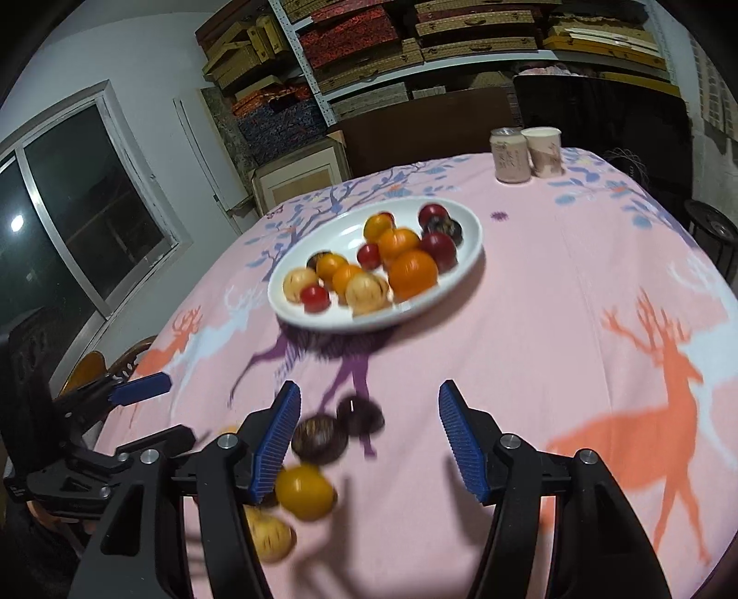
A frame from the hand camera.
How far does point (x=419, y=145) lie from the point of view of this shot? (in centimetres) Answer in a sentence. Point (x=419, y=145) has a depth from the camera of 115.6cm.
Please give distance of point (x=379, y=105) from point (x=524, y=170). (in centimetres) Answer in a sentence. Point (x=379, y=105) and point (x=524, y=170) are 109.1cm apart.
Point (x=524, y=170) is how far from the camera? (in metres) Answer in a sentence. The distance from the camera to point (x=524, y=170) is 0.381m.
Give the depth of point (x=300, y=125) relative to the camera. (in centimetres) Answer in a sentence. Point (x=300, y=125) lies at roughly 130.6cm from the camera.
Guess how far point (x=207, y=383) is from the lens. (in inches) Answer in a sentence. The distance between the lens and point (x=207, y=383) is 11.4in.
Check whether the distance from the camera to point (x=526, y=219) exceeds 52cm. no
